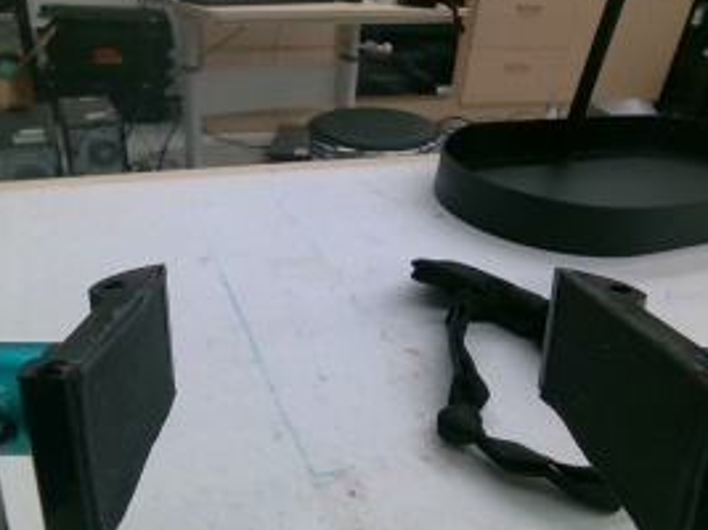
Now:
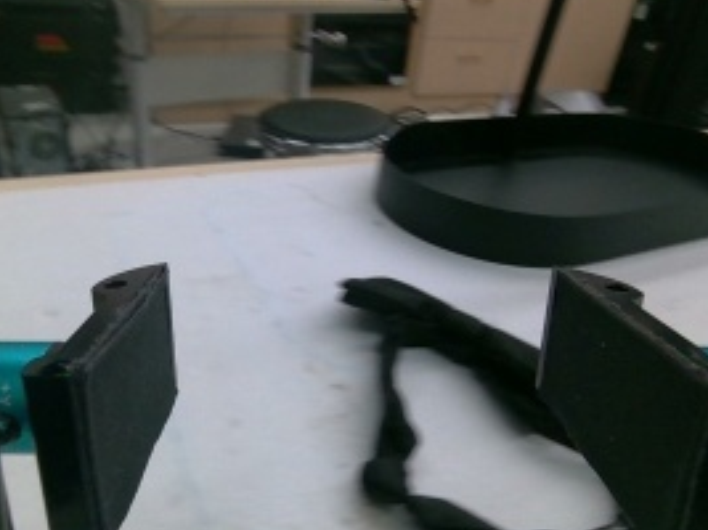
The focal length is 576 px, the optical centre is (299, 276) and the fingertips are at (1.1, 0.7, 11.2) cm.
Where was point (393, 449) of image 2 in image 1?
[466, 399]
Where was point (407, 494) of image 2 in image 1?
[482, 434]
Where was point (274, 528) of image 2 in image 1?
[364, 460]
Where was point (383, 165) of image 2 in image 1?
[442, 163]
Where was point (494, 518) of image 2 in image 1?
[558, 458]
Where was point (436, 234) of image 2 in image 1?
[494, 225]
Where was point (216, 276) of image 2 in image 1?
[294, 258]
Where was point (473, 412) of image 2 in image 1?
[535, 375]
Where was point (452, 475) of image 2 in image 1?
[517, 425]
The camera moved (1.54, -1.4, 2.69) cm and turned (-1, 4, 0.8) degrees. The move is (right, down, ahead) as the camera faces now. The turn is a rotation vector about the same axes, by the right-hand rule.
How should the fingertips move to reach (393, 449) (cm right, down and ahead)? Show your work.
Match in image 1: (466, 399)
Lens distortion: small
Without the rotation = (466, 399) rotated by (1, -4, -0.8) degrees = (424, 384)
Shift in y = 384 - 449 = -65 px
Pixels from centre = 384 - 276 = 108 px
Depth = (focal length · move down - pixels from centre · move ahead) / shift = (576 · (-1.4) - 108 · 2.69) / (-65) = (-806.4 - 290.52) / (-65) = -1096.92 / (-65) = 16.9 cm
Right of the camera = (x - centre x) · depth / focal length = (393 - 299) · 16.9 / 576 = 2.8 cm
Down from the camera = (y - centre y) · depth / focal length = (449 - 276) · 16.9 / 576 = 5.1 cm
From the fingertips = (right, down, depth) - fingertips = (2.8, 5.1, 16.9) - (1.1, 0.7, 11.2) = (1.7, 4.4, 5.7) cm
Would the fingertips close on that exact spot? no
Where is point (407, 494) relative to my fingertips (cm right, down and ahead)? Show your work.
Match in image 1: (482, 434)
Lens distortion: small
Without the rotation = (482, 434) rotated by (1, -4, -0.8) degrees = (440, 418)
Shift in y = 418 - 494 = -76 px
Pixels from centre = 418 - 276 = 142 px
Depth = (focal length · move down - pixels from centre · move ahead) / shift = (576 · (-1.4) - 142 · 2.69) / (-76) = (-806.4 - 381.98) / (-76) = -1188.38 / (-76) = 15.6 cm
Right of the camera = (x - centre x) · depth / focal length = (407 - 299) · 15.6 / 576 = 2.9 cm
Down from the camera = (y - centre y) · depth / focal length = (494 - 276) · 15.6 / 576 = 5.9 cm
From the fingertips = (right, down, depth) - fingertips = (2.9, 5.9, 15.6) - (1.1, 0.7, 11.2) = (1.8, 5.2, 4.4) cm
Would the fingertips close on that exact spot? no
